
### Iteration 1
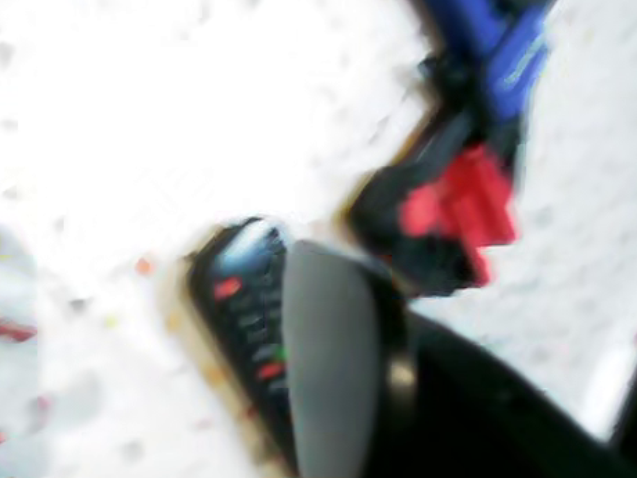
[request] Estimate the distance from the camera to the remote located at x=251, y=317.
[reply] About 0.292 m.
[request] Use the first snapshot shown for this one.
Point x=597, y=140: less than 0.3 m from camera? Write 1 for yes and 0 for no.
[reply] 0
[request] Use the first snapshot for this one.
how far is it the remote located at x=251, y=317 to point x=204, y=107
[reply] About 0.083 m.

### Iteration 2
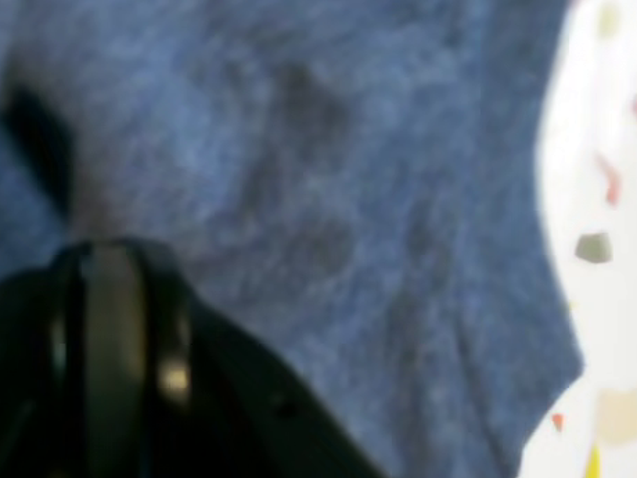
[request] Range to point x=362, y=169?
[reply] About 0.143 m.
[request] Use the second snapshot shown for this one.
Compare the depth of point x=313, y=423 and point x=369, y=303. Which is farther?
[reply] Point x=369, y=303.
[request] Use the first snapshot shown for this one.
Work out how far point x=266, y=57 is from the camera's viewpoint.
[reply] About 0.318 m.

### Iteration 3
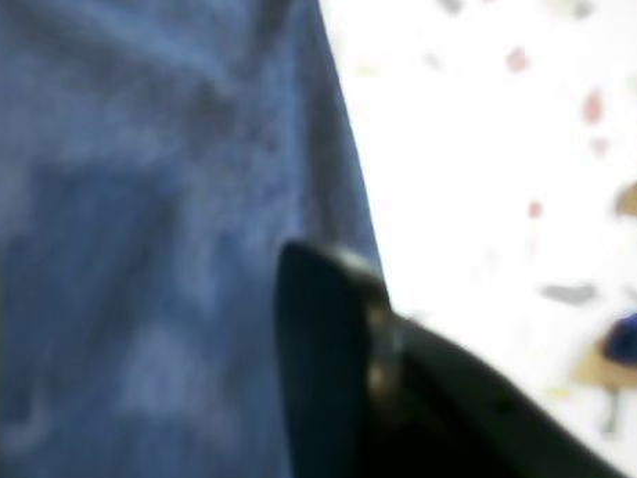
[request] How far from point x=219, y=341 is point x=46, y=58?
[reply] About 0.087 m.
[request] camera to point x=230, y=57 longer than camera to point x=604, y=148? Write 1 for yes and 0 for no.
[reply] 0
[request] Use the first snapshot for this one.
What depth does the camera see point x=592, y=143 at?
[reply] About 0.525 m.
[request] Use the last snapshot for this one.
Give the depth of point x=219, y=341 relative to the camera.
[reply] About 0.188 m.
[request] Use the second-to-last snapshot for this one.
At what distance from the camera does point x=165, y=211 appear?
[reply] About 0.122 m.
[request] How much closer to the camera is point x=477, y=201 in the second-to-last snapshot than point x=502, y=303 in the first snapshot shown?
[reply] 0.303 m.
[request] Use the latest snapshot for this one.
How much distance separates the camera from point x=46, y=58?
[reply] About 0.193 m.
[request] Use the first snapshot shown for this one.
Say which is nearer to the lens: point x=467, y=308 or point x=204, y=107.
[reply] Point x=204, y=107.
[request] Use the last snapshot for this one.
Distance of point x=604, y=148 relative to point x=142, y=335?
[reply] About 0.155 m.
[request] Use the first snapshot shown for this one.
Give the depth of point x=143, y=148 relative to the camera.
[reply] About 0.274 m.
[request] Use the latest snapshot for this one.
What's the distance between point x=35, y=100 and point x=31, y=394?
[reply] About 0.078 m.
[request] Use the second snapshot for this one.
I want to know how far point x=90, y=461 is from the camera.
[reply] About 0.084 m.
